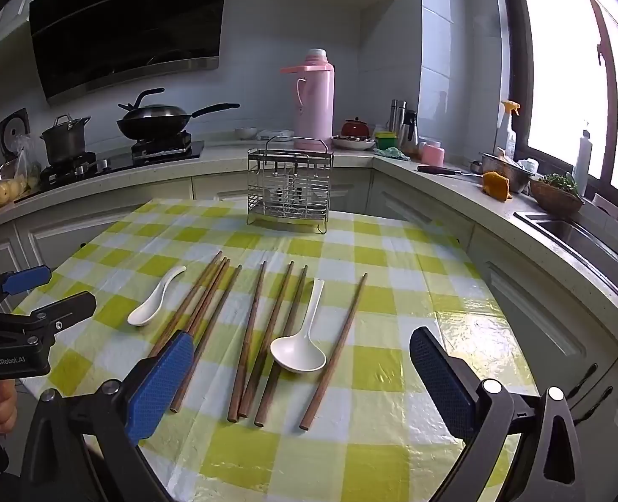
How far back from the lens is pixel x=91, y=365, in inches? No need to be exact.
8 inches.

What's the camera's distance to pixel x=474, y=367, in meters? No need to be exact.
0.24 meters.

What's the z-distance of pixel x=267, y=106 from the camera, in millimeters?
1155 millimeters.

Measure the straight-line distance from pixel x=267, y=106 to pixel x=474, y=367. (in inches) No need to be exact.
52 inches.

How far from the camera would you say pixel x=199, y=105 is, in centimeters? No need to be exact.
104 centimeters.

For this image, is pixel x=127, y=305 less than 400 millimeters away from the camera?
Yes.

